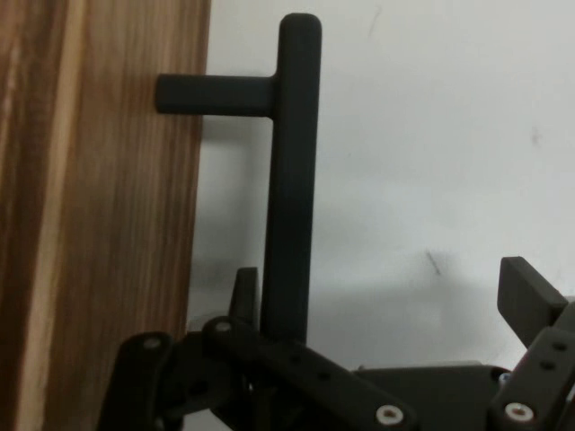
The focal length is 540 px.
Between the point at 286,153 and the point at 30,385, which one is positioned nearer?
the point at 30,385

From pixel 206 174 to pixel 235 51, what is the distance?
0.192ft

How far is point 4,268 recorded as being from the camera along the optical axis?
112 mm

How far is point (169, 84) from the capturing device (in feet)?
0.589

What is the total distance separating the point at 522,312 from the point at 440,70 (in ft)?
0.389

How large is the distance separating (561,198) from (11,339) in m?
0.207

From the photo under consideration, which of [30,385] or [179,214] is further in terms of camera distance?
[179,214]

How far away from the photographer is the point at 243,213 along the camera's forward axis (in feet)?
0.778

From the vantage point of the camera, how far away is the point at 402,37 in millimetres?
244

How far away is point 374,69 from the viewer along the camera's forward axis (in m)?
0.243

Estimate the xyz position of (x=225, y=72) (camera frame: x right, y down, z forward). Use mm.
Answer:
(-28, -65, 248)

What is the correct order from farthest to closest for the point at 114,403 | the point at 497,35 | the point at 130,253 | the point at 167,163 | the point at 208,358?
the point at 497,35 → the point at 167,163 → the point at 130,253 → the point at 208,358 → the point at 114,403

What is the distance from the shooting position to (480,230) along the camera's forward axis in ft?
0.743

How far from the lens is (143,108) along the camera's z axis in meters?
0.170

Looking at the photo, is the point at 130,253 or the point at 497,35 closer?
the point at 130,253

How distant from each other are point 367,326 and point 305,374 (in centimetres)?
12.0

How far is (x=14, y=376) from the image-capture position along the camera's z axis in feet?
0.379

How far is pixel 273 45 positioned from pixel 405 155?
0.078 meters

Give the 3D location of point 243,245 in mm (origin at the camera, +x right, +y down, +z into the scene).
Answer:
(-20, 13, 235)

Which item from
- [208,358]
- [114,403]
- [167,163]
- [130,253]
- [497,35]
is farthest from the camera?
[497,35]

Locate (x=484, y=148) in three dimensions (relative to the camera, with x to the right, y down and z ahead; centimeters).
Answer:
(8.3, -2.8, 23.2)

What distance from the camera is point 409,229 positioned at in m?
0.229

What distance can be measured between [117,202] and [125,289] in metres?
0.028
